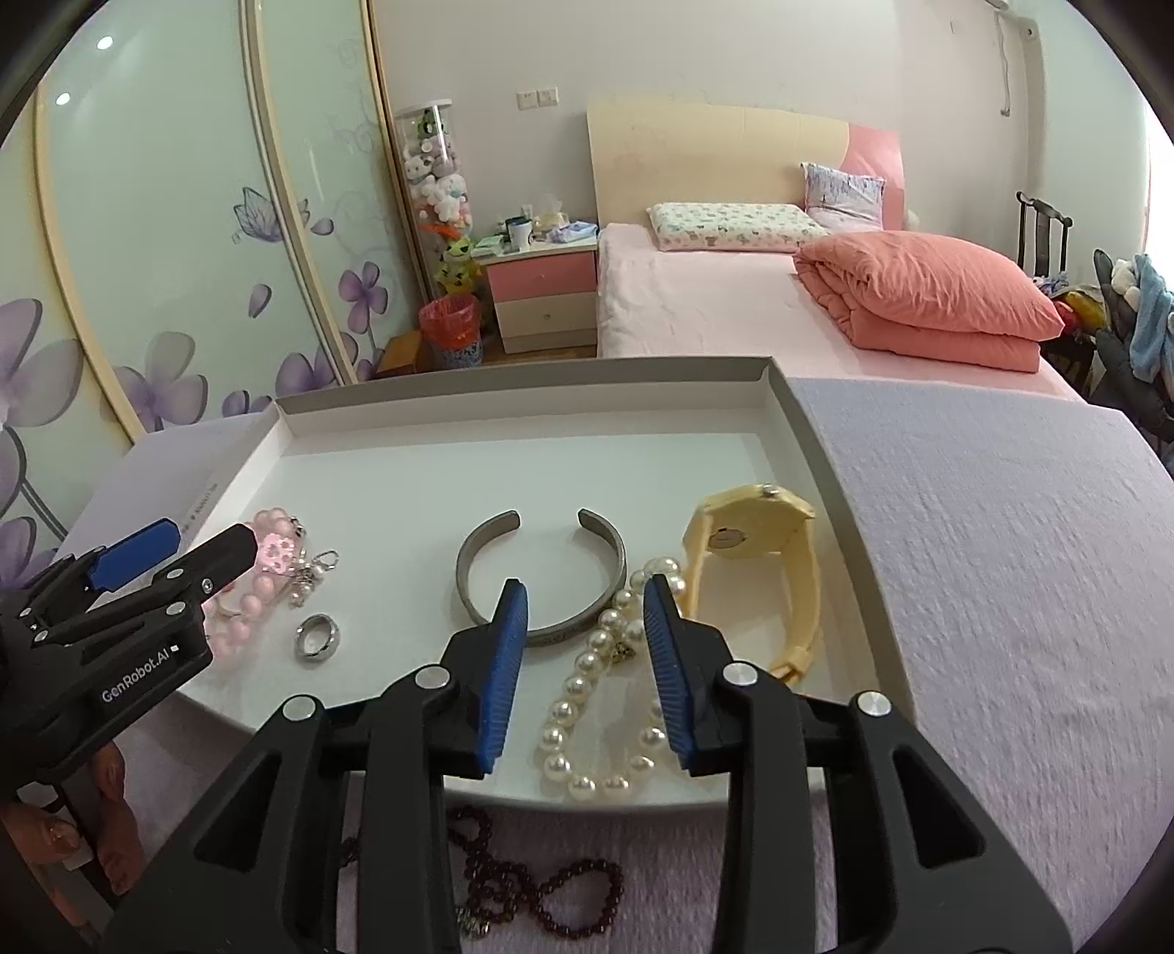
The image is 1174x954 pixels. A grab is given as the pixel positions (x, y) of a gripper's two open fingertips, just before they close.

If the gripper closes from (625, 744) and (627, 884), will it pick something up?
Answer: Yes

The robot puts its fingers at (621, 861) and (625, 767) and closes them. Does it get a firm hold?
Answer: Yes

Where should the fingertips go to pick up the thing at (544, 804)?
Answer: [[591, 853], [594, 775]]

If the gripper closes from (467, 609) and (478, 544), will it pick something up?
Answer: No

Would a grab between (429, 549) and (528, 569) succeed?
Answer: Yes

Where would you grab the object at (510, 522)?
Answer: [[443, 560], [504, 570]]

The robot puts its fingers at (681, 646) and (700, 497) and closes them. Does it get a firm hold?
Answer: Yes

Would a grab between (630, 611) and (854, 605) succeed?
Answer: No

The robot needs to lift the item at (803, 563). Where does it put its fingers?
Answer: [[668, 542], [826, 688]]

